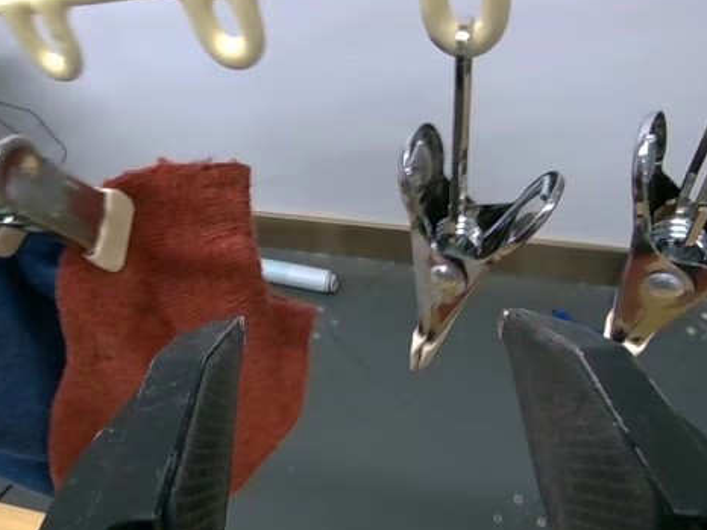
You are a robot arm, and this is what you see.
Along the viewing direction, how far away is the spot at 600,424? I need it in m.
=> 0.072 m
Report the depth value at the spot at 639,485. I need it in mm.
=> 65 mm
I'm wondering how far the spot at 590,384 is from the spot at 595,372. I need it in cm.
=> 0.2 cm
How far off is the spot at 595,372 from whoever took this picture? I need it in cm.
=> 7.5 cm
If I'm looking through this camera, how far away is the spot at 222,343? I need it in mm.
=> 86 mm
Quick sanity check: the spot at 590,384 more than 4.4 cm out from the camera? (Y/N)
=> Y
